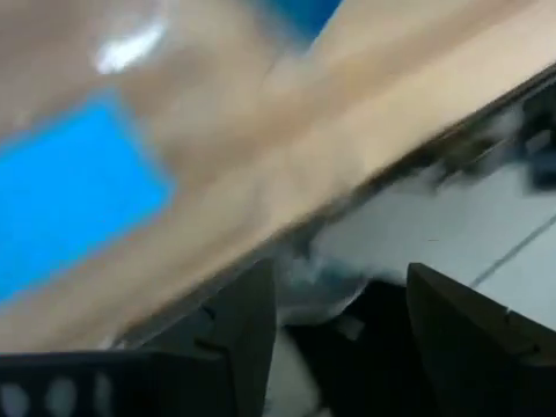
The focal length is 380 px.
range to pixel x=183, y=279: 10.5 inches
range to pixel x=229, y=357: 2.4 inches
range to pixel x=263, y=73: 9.0 inches
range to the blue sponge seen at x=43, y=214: 8.1 inches
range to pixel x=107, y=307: 9.9 inches
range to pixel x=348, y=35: 9.6 inches
